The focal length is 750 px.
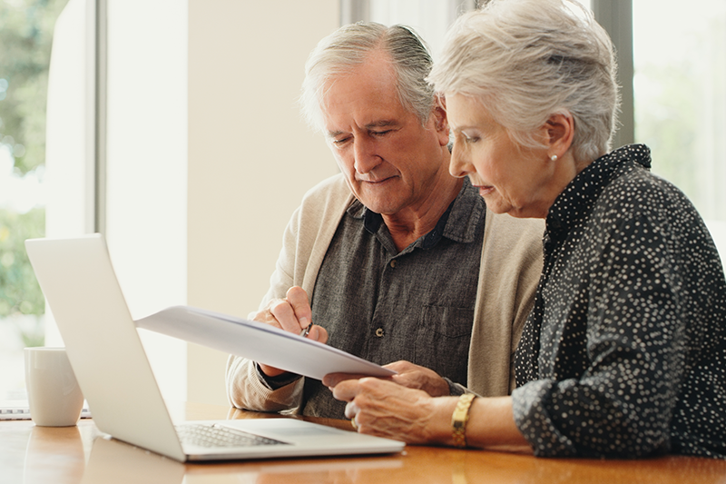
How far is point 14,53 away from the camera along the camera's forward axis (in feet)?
11.1

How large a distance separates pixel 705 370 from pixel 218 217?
6.45 feet

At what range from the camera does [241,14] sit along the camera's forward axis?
2729 millimetres

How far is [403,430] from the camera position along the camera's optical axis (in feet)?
3.49

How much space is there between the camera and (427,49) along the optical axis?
5.77 ft

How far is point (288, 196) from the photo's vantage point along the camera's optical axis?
9.20ft

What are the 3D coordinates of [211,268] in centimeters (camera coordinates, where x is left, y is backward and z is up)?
(54, -267, -9)

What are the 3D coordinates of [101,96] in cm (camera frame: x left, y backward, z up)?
(121, -346, 67)

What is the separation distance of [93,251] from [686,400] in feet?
2.57

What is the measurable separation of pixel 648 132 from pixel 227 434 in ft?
5.48

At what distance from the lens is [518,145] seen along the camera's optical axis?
117 centimetres

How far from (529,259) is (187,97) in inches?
61.7

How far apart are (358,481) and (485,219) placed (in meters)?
0.93

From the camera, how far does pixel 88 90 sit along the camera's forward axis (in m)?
3.46

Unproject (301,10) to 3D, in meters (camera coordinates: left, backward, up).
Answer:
(0.23, -2.81, 0.87)

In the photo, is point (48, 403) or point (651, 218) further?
point (48, 403)

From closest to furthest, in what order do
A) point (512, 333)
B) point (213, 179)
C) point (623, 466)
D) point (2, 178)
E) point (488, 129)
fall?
point (623, 466) < point (488, 129) < point (512, 333) < point (213, 179) < point (2, 178)

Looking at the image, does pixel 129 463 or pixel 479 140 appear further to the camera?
pixel 479 140

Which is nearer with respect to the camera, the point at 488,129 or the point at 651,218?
the point at 651,218

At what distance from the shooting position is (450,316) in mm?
1604

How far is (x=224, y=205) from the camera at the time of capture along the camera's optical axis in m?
2.70

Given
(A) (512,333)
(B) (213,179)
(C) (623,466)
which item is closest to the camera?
(C) (623,466)

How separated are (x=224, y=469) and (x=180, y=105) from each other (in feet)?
6.68
